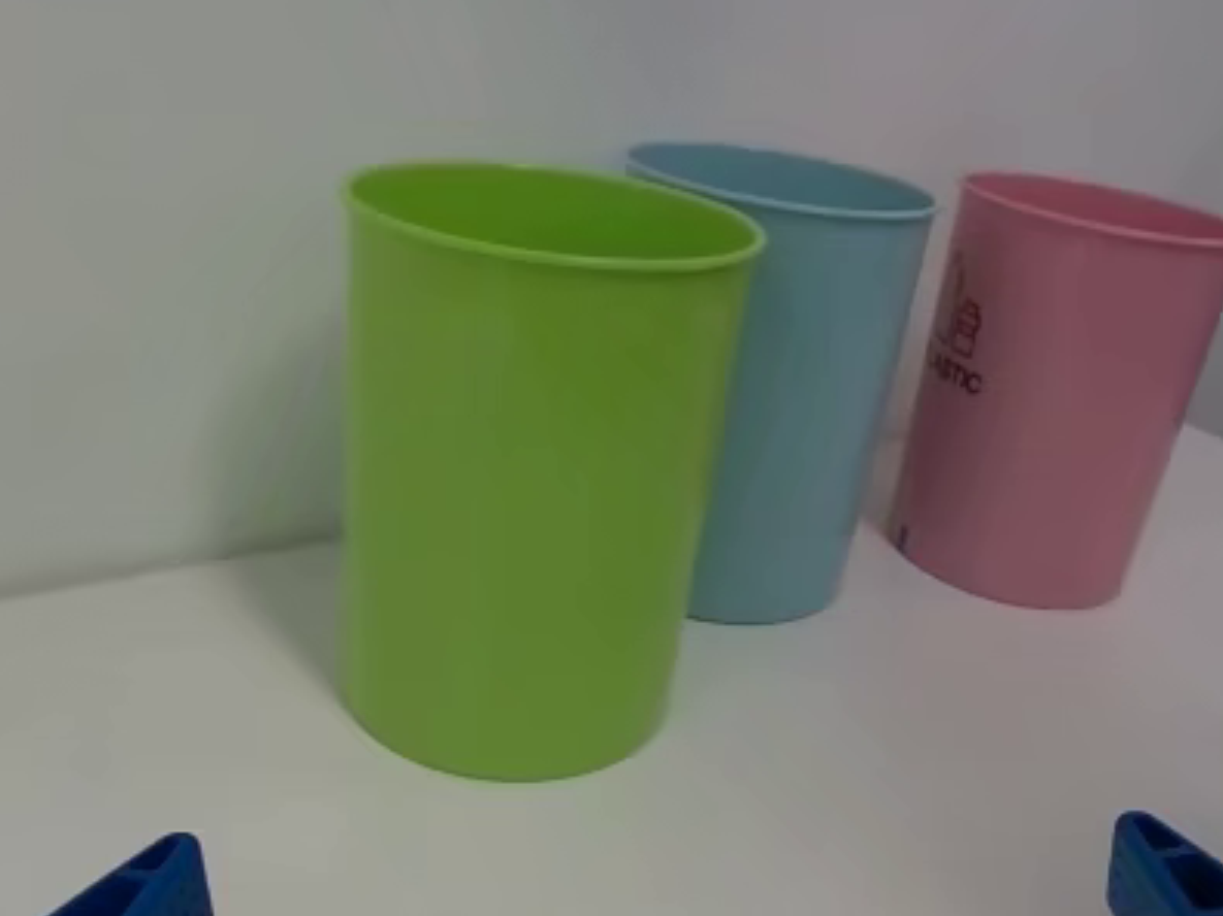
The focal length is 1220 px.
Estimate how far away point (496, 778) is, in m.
0.47
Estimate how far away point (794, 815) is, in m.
0.48
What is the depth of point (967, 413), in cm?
64.9
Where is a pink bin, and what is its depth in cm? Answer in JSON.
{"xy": [1057, 388], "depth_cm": 60.9}
